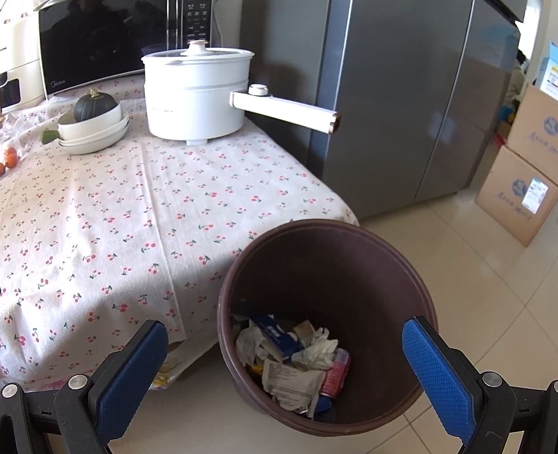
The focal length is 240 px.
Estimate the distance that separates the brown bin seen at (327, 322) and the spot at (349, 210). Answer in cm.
It comes to 21.9cm.
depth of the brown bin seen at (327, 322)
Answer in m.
The brown bin seen at (327, 322) sits about 0.498m away.
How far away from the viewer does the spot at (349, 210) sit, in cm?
Somewhere near 41.1cm.
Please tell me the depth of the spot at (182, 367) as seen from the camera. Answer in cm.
Approximately 38.2cm.
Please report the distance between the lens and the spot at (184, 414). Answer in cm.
Close to 41.3cm.
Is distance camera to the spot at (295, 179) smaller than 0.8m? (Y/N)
Y
